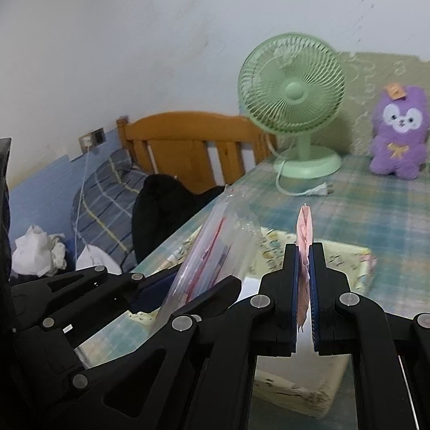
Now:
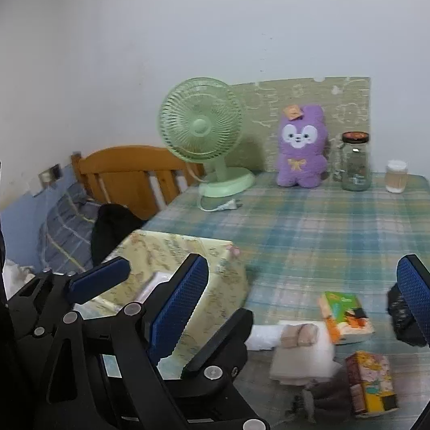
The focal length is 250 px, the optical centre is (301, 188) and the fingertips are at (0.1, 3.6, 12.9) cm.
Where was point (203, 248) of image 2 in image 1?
[325, 254]
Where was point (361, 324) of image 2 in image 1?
out of view
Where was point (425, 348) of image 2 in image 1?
out of view
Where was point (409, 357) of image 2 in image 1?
out of view
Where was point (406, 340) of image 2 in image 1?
out of view
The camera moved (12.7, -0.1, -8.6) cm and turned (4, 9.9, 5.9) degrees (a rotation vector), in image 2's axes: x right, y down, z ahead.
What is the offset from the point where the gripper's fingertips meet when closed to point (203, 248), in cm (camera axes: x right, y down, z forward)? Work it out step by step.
Match in image 1: (325, 254)
Lens distortion: too large to triangulate
Depth ≈ 33.5 cm
Right of the camera ≈ -14.2 cm
Down from the camera ≈ 8.7 cm
Offset = (right, down, depth) − fingertips = (-14.2, 8.7, 33.5) − (0.1, 3.6, 12.9) = (-14.3, 5.1, 20.6) cm
Would closing now pinch that exact spot? no
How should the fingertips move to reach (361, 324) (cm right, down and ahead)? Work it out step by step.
Match in image 1: out of view, so can't triangulate
Depth ≈ 26.9 cm
Right of the camera ≈ 7.4 cm
Down from the camera ≈ 16.9 cm
Offset = (right, down, depth) − fingertips = (7.4, 16.9, 26.9) − (0.1, 3.6, 12.9) = (7.3, 13.3, 14.0) cm
Would closing now pinch that exact spot? no
